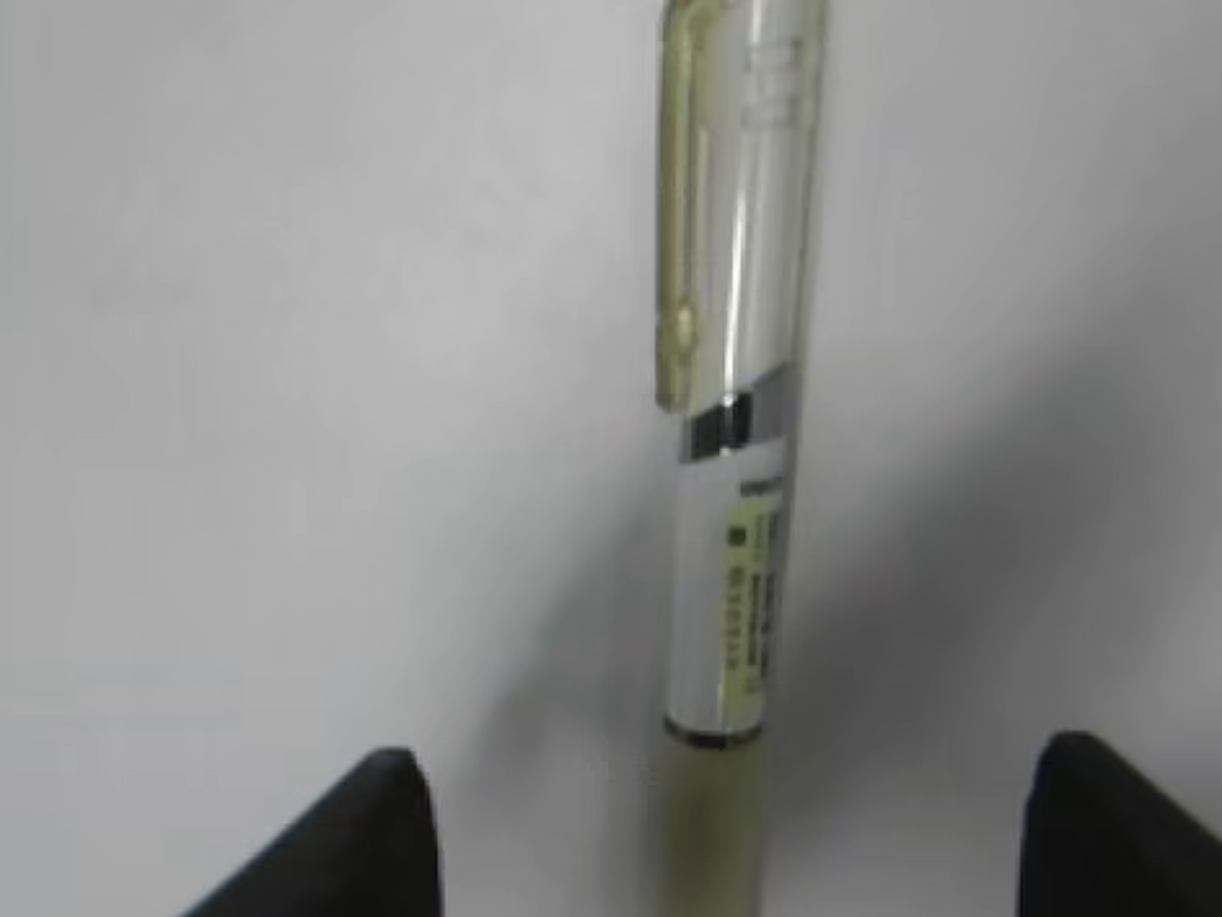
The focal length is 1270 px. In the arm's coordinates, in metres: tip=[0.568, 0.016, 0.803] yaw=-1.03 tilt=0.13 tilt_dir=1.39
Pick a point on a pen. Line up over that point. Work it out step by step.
Pen: at (736, 58)
Going straight down, the gripper lands at: (745, 752)
Gap right in the picture ≈ -0.002 m
Gap up in the picture ≈ 0.070 m
Picture right, in the arm's axes = (cos(yaw), sin(yaw)) = (cos(-1.03), sin(-1.03)) = (0.515, -0.857)
Picture up, in the arm's axes = (-sin(yaw), cos(yaw)) = (0.857, 0.515)
Move = gap right × picture right + gap up × picture up = -0.002 × (0.515, -0.857) + 0.070 × (0.857, 0.515) = (0.059, 0.038) m
Target = tip + move = (0.568, 0.016) + (0.059, 0.038) = (0.627, 0.054) m
Distance to move = √(0.059² + 0.038²) = 0.070 m
Already lined up (within 0.02 m)? 0.070 ≥ 0.02, so no
